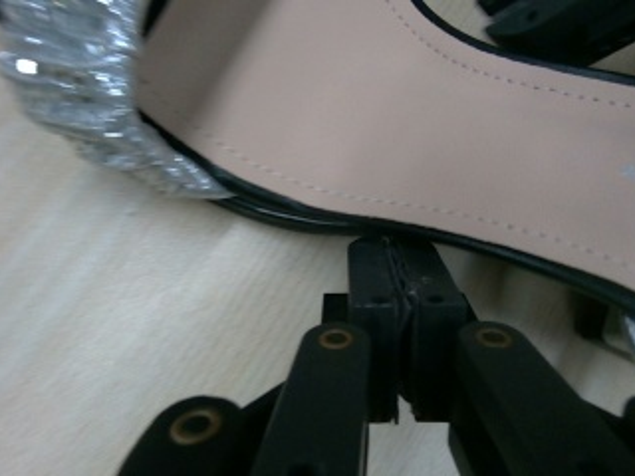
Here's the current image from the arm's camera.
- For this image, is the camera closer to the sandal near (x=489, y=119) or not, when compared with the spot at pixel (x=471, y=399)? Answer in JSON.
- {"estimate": false}
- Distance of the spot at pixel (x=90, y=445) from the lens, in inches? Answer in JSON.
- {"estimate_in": 4.0}
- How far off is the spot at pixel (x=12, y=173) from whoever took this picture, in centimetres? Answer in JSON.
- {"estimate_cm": 11.1}
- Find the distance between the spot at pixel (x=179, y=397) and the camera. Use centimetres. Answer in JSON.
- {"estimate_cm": 10.5}
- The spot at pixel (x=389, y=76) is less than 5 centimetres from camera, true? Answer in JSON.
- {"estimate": false}
